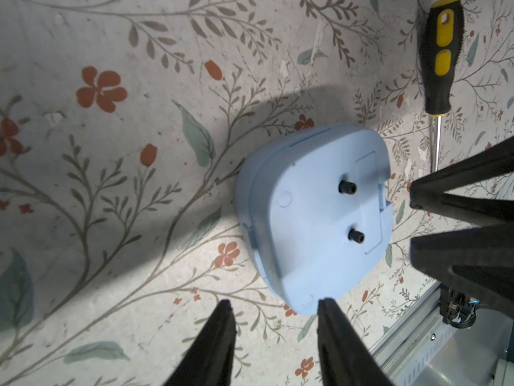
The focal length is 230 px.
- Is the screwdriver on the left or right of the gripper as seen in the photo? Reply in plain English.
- Confirmed: right.
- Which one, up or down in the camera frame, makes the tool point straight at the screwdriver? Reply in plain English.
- Go up.
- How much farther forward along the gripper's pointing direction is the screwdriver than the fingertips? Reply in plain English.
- Something like 138 mm.
